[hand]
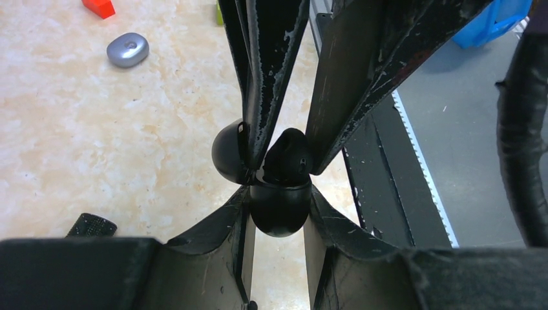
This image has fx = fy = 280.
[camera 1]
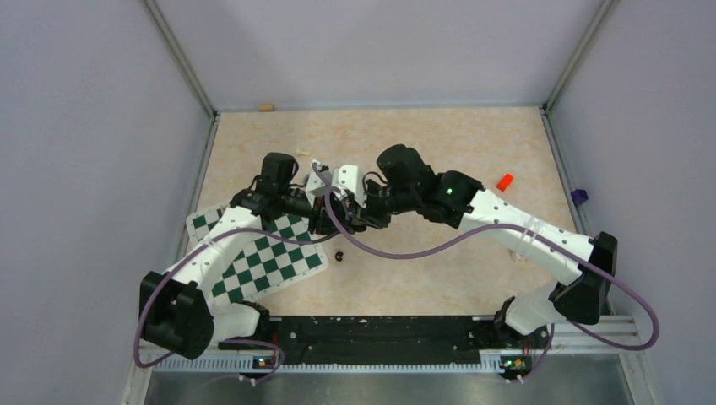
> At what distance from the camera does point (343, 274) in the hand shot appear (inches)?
2.0
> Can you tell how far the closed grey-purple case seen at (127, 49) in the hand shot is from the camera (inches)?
16.6
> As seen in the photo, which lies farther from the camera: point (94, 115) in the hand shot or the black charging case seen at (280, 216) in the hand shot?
point (94, 115) in the hand shot
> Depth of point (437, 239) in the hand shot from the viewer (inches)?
14.6
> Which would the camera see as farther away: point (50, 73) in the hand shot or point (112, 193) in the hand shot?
point (50, 73) in the hand shot
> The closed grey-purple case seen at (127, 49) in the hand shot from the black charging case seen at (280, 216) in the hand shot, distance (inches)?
17.2
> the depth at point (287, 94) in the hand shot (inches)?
18.2
